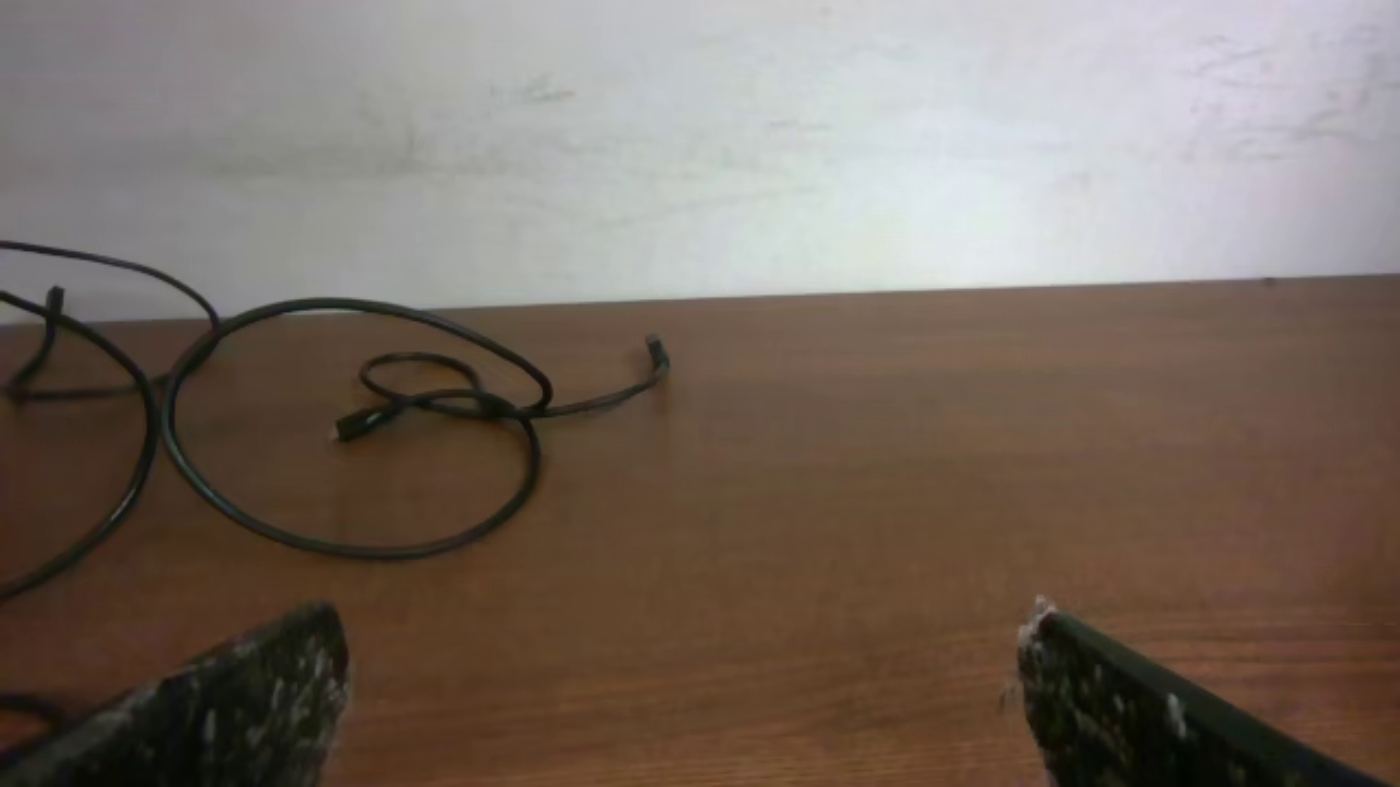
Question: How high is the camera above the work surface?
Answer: The camera is at 25.0 cm.

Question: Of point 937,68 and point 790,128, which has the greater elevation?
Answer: Point 937,68 is higher.

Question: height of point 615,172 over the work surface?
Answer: It's 11.1 cm up.

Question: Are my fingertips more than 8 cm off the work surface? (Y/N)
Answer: Y

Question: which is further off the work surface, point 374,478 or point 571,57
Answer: Point 571,57 is higher.

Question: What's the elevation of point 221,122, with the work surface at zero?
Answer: Its height is 15.5 cm.

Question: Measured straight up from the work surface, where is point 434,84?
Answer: It's 17.9 cm up.

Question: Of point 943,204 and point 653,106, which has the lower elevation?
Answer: It's point 943,204.

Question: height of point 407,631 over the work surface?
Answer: It's 0.0 cm up.

